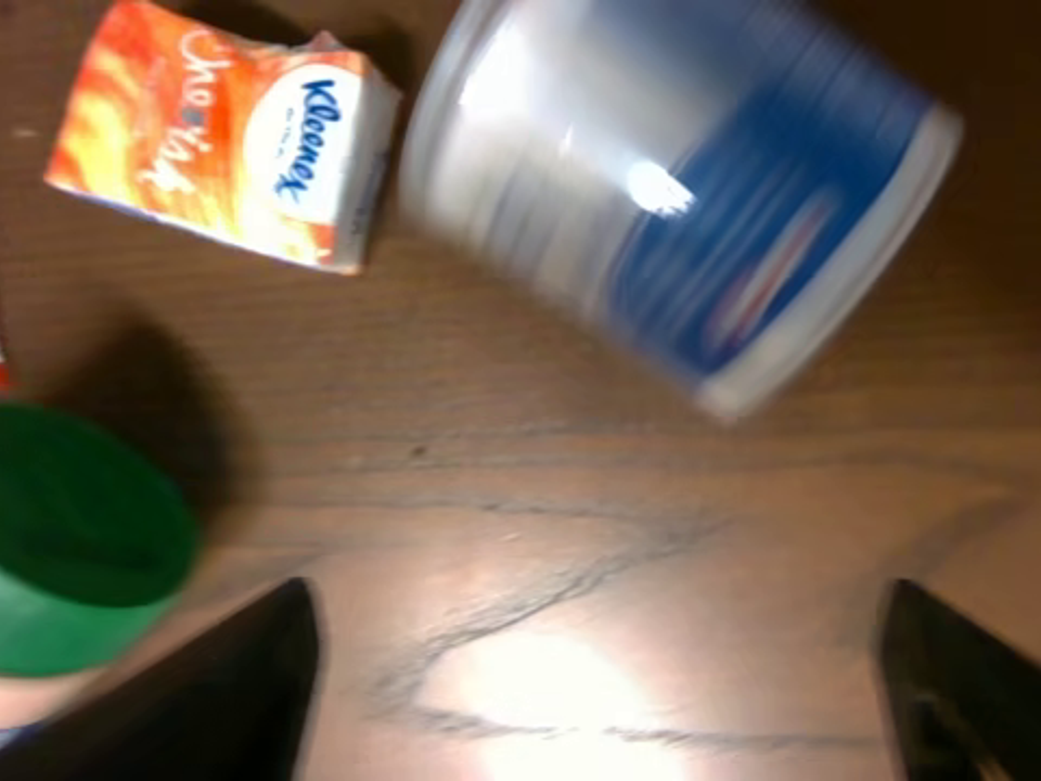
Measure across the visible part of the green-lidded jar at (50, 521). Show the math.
Actual size ≈ 7.6 cm
Endpoints: (50, 413), (50, 712)
Apparent size = 712 - 413 = 299 px
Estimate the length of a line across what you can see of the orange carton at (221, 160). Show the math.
Actual size ≈ 4.7 cm
Endpoints: (200, 230), (257, 43)
Apparent size = √((257 - 200)² + (230 - 43)²) = 195 px
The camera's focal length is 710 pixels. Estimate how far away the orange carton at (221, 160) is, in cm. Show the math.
Distance = focal length × actual size / apparent size = 710 × 4.7 / 195 = 17.1 cm
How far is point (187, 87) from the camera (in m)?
0.17
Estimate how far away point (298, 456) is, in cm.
20.1
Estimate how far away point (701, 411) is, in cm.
19.5
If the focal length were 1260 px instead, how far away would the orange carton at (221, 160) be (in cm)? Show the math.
Distance = focal length × actual size / apparent size = 1260 × 4.7 / 195 = 30.4 cm
